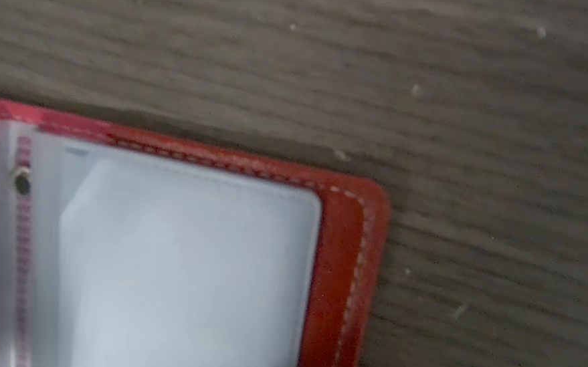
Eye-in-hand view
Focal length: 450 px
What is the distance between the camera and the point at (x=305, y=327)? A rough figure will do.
~9 centimetres
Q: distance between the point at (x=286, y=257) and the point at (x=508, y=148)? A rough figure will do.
~4 centimetres
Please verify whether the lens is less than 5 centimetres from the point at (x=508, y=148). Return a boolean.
false
